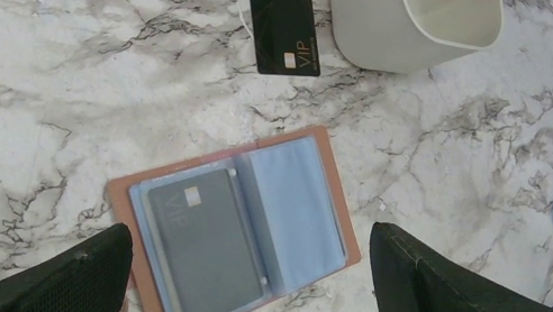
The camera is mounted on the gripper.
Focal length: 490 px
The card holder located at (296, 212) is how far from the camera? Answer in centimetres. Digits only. 32.7
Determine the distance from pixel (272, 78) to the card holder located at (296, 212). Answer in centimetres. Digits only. 9.6
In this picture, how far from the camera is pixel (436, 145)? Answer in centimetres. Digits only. 42.1
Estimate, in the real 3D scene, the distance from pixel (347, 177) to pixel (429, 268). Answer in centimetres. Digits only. 26.6
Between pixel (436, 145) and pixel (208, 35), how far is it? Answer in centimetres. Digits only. 21.9
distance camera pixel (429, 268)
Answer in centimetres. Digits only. 10.2
